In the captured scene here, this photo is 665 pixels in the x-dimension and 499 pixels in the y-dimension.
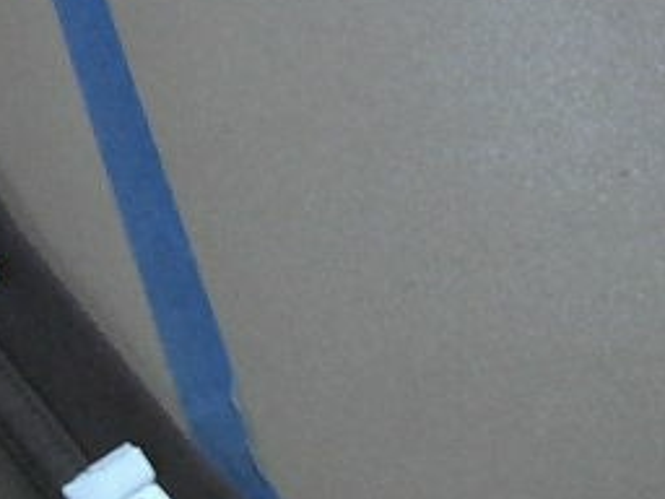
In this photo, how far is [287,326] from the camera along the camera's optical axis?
0.201 meters

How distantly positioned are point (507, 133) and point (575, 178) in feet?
0.048

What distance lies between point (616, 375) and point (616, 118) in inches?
1.91

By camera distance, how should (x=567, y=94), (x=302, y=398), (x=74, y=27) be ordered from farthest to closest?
1. (x=74, y=27)
2. (x=567, y=94)
3. (x=302, y=398)

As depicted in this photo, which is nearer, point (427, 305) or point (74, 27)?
point (427, 305)

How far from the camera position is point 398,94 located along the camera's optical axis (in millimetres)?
220

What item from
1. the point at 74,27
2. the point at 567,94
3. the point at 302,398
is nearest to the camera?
the point at 302,398

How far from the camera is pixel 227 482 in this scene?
189 mm

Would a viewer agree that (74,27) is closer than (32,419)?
No

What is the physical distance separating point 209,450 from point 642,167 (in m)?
0.088

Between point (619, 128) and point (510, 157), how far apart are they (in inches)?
0.77

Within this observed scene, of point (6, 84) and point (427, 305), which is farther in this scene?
point (6, 84)

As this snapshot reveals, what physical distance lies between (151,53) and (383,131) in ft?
0.159

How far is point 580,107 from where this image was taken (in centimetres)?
21.4

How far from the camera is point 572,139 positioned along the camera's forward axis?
211 millimetres

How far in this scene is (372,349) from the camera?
0.197 metres

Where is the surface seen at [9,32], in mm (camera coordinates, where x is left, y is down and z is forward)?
(63, -42, 238)

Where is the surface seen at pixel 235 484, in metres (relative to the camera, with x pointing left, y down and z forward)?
(0.016, 0.038, 0.190)

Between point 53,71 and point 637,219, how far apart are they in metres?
0.112

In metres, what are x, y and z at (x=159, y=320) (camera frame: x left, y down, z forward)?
(0.029, 0.012, 0.205)

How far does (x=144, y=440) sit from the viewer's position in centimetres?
19.4

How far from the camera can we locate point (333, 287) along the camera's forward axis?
204 mm

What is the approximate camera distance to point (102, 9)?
23.7 cm
